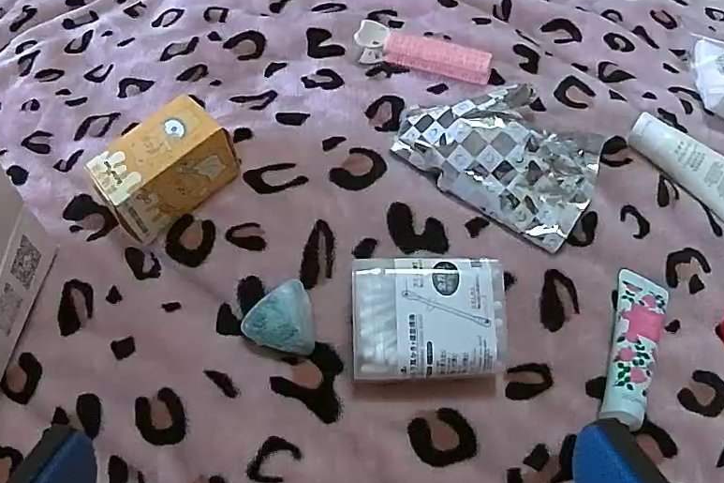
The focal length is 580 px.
Relative to the yellow carton at <163, 167>, tell me if the white tube at <697, 169> is right or left in the image.
Answer:
right
Up or down: where is the white tube at <697, 169> in the image relative to the pink bar at <435, 54>?
Answer:
down
left or right: which way does the floral tube at <634, 347> go to reach the yellow carton at <163, 167>?
Answer:
left
Relative to the silver foil bag at <498, 162>, is the pink bar at <435, 54> up or down in the image?
Answer:
up
